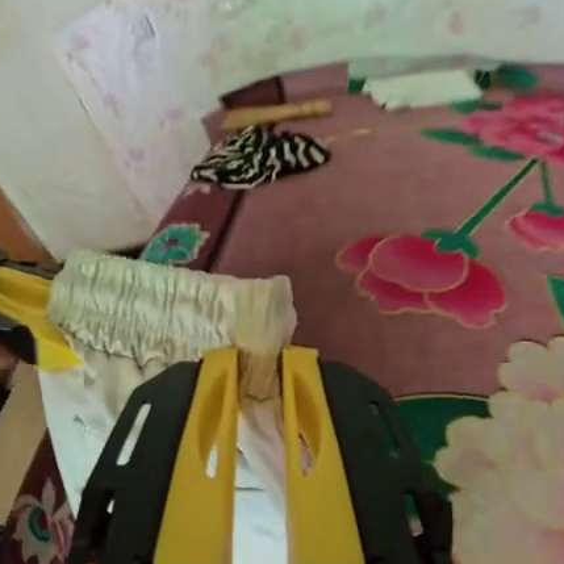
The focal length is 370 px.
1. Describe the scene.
A yellow and black gripper is holding the gathered waistband of a pale, off-white garment, and part of a second yellow and black gripper shows at the left. Below is a dusky pink fabric with large flowers and green leaves. A black and white striped cloth, a wooden-looking stick and a white item lie further back near a pale patterned wall.
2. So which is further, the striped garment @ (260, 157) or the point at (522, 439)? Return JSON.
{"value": "striped garment @ (260, 157)"}
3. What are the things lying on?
They are lying on a dusky pink fabric with a large floral pattern.
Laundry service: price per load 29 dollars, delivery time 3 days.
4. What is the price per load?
29 dollars
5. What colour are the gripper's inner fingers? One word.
Yellow
